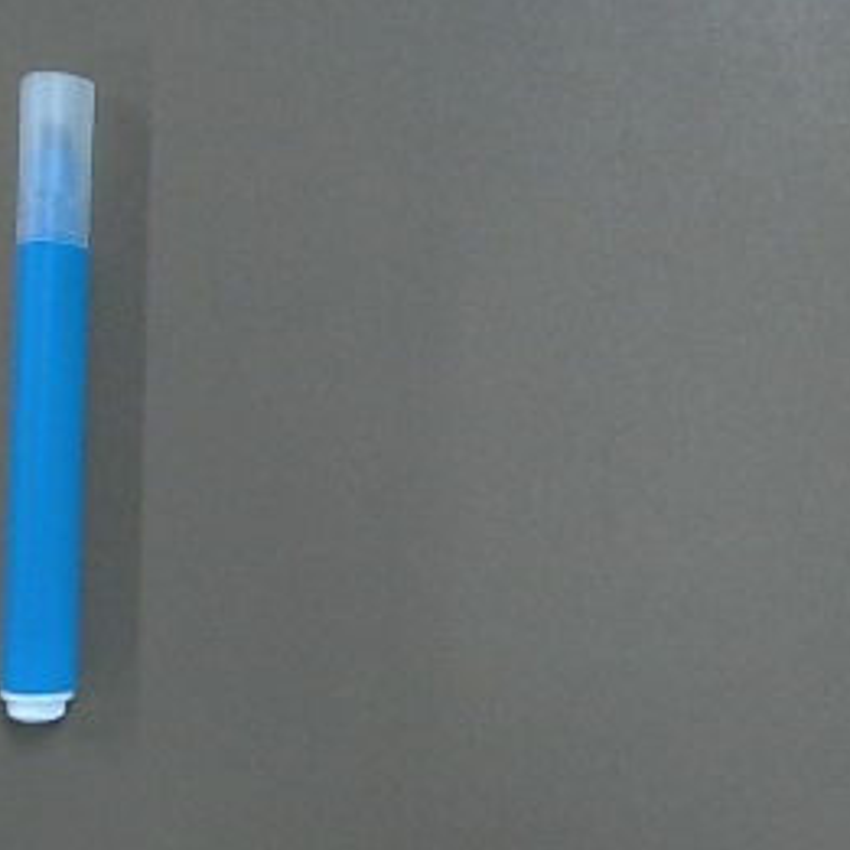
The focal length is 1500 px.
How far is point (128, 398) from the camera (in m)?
0.32
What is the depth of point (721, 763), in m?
0.30
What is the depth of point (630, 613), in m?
0.30
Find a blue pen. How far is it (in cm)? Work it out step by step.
Location: (43, 522)
Opposite edges: (38, 722), (59, 77)
Apparent size = sqrt((59 - 38)^2 + (722 - 77)^2) = 645 px
Real size: about 13.3 cm
Distance from the camera = focal length * real size / apparent size = 1500 * 13.3 / 645 = 30.9 cm
